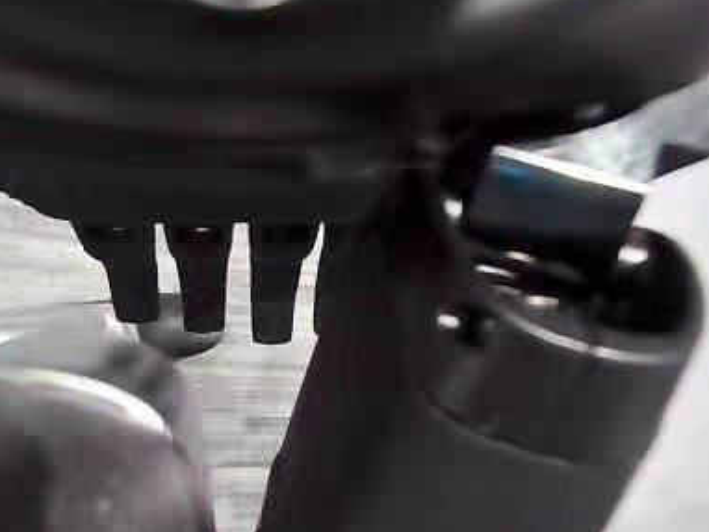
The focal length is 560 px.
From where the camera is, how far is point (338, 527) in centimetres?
6.4

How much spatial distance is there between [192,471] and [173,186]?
5.8 cm

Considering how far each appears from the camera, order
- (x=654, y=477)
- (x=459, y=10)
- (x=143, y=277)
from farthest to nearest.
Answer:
(x=654, y=477) > (x=143, y=277) > (x=459, y=10)

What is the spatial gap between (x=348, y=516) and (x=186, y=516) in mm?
37

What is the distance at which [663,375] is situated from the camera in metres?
0.05

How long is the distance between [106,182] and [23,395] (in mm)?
27

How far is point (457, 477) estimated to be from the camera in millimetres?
55

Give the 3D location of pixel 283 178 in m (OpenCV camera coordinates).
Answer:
(-0.008, -0.009, 0.060)

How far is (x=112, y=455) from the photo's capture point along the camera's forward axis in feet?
0.27

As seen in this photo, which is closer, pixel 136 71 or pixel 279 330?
pixel 136 71

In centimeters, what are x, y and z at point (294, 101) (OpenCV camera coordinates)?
(-0.6, -1.5, 5.2)

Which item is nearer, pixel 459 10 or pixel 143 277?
pixel 459 10

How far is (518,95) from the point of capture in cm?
5.3

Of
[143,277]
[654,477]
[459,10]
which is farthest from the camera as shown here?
[654,477]

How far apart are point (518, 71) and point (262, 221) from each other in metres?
0.03

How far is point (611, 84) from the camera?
0.172 ft

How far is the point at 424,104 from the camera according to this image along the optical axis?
54mm

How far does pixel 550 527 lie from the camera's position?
0.06m

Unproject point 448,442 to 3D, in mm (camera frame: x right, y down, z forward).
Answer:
(9, 17, 55)

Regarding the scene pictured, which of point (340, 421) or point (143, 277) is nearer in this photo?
point (340, 421)

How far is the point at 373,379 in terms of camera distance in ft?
0.20

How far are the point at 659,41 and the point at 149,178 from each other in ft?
0.15

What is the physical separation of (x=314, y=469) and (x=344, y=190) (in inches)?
1.35
